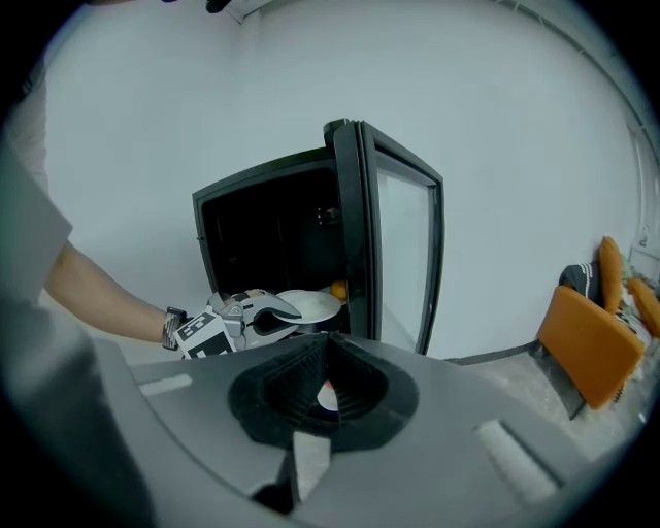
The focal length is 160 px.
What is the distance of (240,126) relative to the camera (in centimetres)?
56.4

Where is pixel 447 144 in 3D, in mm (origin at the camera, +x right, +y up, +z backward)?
(473, 470, -456)

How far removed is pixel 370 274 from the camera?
0.177 metres

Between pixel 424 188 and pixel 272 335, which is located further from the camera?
pixel 424 188

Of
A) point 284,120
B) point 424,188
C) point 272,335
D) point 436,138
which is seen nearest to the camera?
point 272,335

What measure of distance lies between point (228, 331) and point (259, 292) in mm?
83

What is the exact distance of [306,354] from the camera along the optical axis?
7.6 cm

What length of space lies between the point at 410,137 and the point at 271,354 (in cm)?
77.4

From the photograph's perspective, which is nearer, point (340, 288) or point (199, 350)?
point (199, 350)

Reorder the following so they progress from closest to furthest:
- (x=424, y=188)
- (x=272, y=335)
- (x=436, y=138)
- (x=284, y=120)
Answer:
(x=272, y=335), (x=424, y=188), (x=436, y=138), (x=284, y=120)

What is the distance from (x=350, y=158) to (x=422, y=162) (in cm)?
20.9

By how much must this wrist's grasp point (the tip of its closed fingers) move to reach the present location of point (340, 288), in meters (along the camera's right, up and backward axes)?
(0.040, -0.035, -0.383)

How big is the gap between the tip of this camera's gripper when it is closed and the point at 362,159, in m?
0.170

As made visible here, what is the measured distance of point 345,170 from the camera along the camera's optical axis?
16.1cm

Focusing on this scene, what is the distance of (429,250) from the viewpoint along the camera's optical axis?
1.367ft

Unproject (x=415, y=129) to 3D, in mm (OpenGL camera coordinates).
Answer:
(344, 533, -475)

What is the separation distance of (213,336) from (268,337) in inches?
4.10

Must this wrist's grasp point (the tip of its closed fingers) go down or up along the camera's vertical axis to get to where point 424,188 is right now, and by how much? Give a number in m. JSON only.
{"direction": "up", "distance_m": 0.245}

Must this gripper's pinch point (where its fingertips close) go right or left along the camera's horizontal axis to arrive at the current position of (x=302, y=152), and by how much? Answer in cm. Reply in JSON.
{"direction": "left", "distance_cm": 3.6}

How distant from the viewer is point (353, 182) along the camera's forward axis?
160mm

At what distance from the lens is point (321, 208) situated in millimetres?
288

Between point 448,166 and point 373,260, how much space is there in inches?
25.50

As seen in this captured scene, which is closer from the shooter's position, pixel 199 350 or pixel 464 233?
pixel 199 350

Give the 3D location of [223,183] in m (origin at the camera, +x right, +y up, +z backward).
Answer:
(-0.218, 0.158, -0.262)

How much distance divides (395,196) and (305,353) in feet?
0.917

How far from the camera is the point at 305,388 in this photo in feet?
0.243

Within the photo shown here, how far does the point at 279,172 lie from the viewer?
0.758 ft
